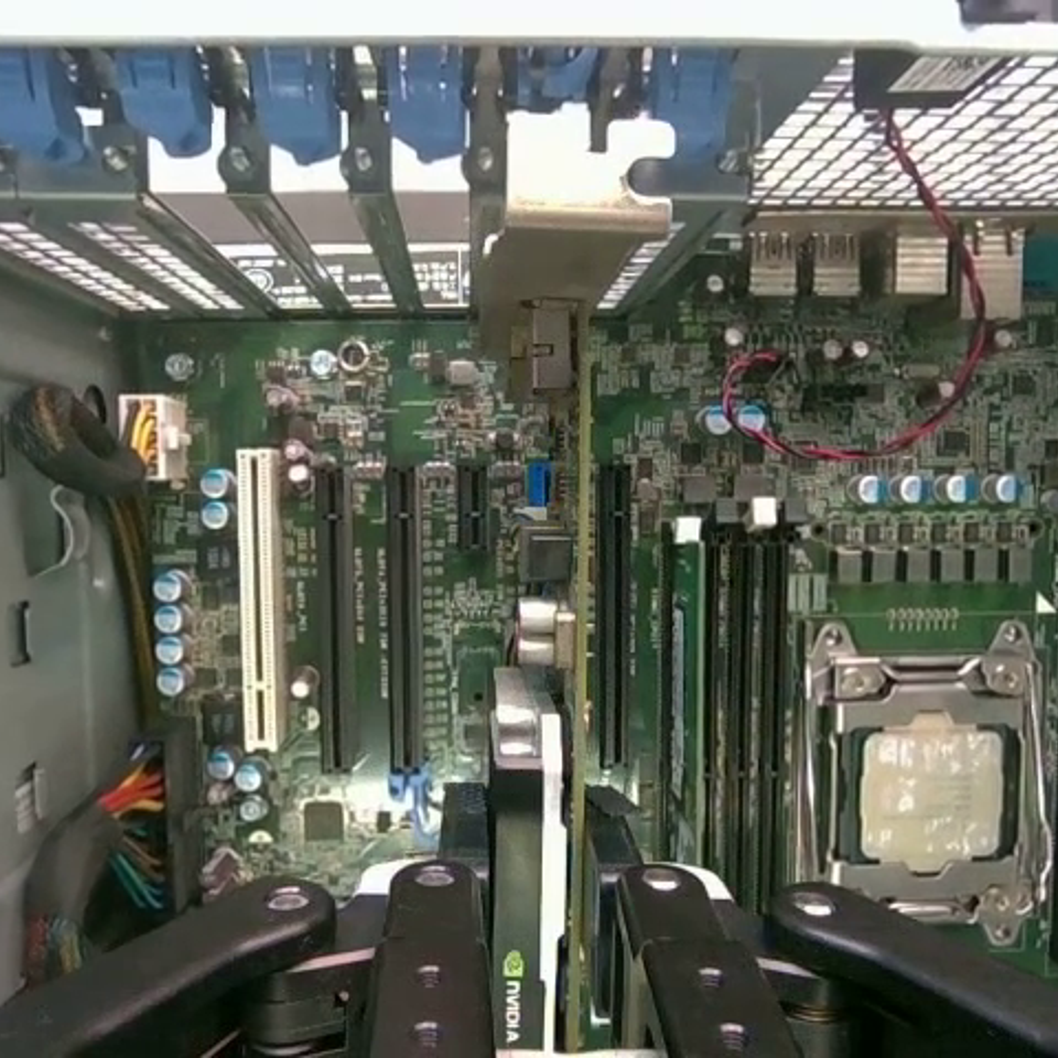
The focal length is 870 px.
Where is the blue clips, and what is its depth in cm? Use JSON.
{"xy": [294, 100], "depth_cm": 12.9}
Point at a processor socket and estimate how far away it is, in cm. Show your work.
Position in the image: (929, 783)
Edge pixels: (801, 783), (1041, 783)
Size in the image = 1041 - 801 = 240 px
Real size ≈ 7.4 cm
Depth = focal length · real size / size in the image = 870 · 7.4 / 240 = 26.8 cm
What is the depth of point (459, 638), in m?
0.258
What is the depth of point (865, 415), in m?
0.257
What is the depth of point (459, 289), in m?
0.228
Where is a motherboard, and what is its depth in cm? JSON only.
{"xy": [450, 439], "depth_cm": 25.5}
